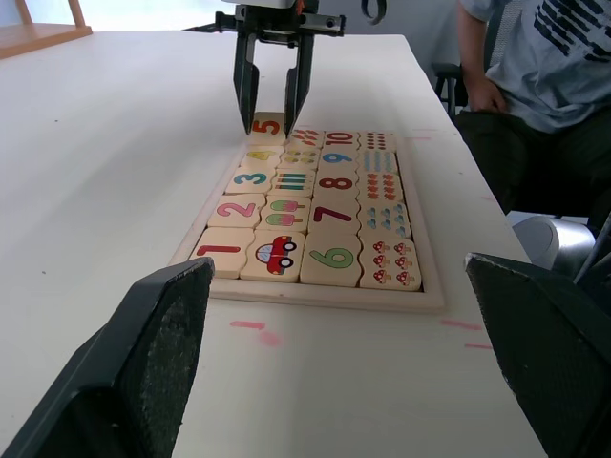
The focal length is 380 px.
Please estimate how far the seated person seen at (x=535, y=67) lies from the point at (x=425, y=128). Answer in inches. Around 28.8in
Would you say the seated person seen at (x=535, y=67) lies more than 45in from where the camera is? No
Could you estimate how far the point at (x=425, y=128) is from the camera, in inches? Around 13.3in
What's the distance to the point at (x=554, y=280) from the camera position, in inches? Around 2.9in
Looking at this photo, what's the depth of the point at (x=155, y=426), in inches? Around 2.5in
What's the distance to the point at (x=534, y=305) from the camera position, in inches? Around 2.9in
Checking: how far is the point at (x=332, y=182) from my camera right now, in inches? Around 9.7in
